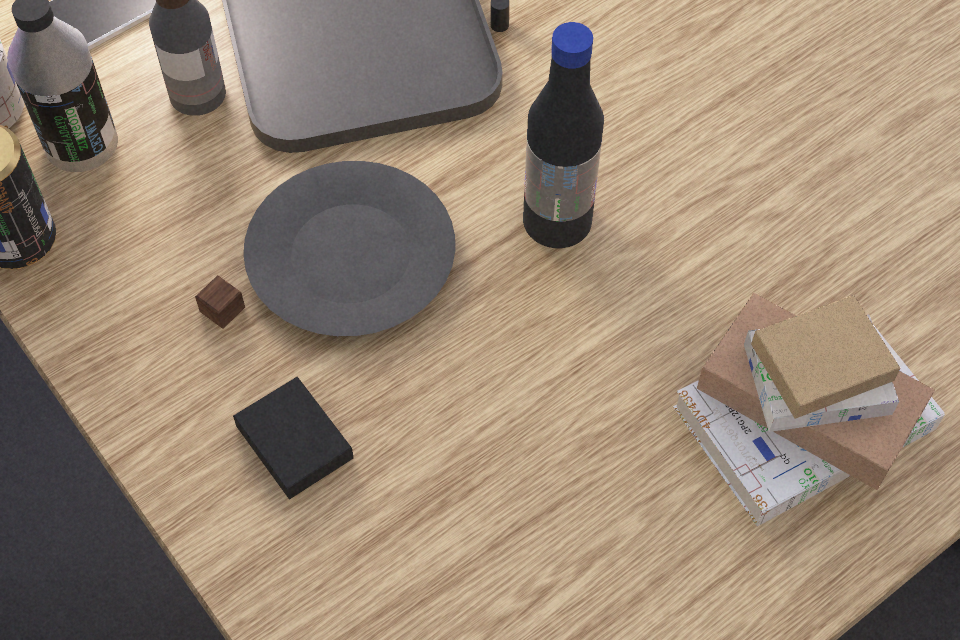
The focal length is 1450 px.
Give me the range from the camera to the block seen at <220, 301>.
1.183 m
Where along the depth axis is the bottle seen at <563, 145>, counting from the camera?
1.123 m
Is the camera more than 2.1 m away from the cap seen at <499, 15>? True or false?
false
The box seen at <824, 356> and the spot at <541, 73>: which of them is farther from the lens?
the spot at <541, 73>
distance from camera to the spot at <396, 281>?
1.221 m
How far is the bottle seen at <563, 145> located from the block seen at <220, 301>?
0.307 m
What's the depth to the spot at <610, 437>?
1.150 m
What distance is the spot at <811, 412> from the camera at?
1.066 m
